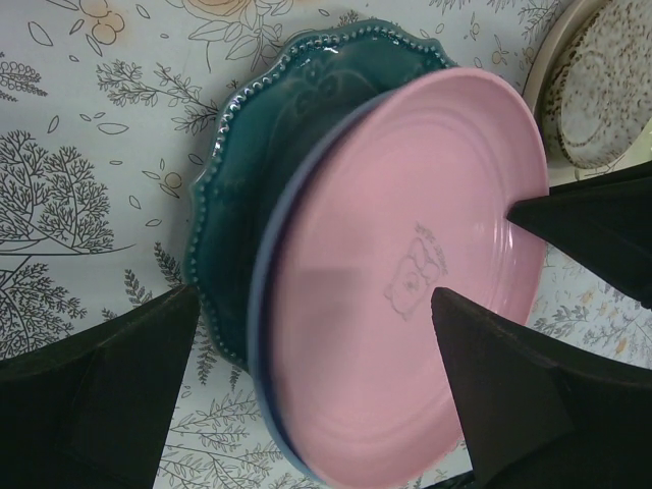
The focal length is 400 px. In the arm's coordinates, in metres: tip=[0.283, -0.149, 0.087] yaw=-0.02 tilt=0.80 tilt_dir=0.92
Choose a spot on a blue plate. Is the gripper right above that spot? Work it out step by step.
Blue plate: at (259, 335)
Going straight down, the gripper lands at: (257, 260)
Error right in the image ≈ -0.020 m
Error up in the image ≈ -0.014 m
Image right, in the arm's axes = (cos(yaw), sin(yaw)) = (cos(-0.02), sin(-0.02)) = (1.000, -0.020)
Image up, in the arm's axes = (-sin(yaw), cos(yaw)) = (0.020, 1.000)
Move = error right · image right + error up · image up = -0.020 · (1.000, -0.020) + (-0.014) · (0.020, 1.000) = (-0.020, -0.014) m
Goal = tip + move = (0.283, -0.149) + (-0.020, -0.014) = (0.263, -0.163) m
Length of the move = √((-0.020)² + (-0.014)²) = 0.024 m
Lined up (within 0.02 m)? 0.024 ≥ 0.02, so no
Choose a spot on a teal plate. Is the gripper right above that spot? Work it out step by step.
Teal plate: at (327, 71)
Going straight down, the gripper lands at: (257, 260)
Error right in the image ≈ 0.034 m
Error up in the image ≈ 0.087 m
Image right, in the arm's axes = (cos(yaw), sin(yaw)) = (cos(-0.02), sin(-0.02)) = (1.000, -0.020)
Image up, in the arm's axes = (-sin(yaw), cos(yaw)) = (0.020, 1.000)
Move = error right · image right + error up · image up = 0.034 · (1.000, -0.020) + 0.087 · (0.020, 1.000) = (0.036, 0.086) m
Goal = tip + move = (0.283, -0.149) + (0.036, 0.086) = (0.319, -0.063) m
Length of the move = √(0.036² + 0.086²) = 0.093 m
Lined up (within 0.02 m)? 0.093 ≥ 0.02, so no
